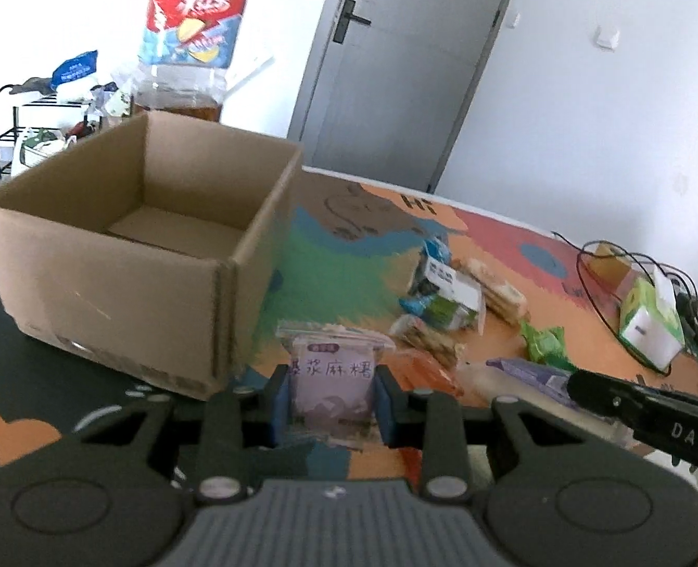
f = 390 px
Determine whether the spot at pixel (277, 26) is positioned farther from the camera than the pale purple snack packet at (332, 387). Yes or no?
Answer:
Yes.
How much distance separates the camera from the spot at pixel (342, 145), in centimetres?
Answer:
195.6 cm.
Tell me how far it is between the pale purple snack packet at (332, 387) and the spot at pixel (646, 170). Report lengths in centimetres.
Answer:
120.4 cm.
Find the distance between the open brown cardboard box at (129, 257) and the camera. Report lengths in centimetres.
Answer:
14.0 cm.
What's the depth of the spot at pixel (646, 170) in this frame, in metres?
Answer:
0.857 m.
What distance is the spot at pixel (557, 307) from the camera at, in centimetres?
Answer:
45.2 cm.
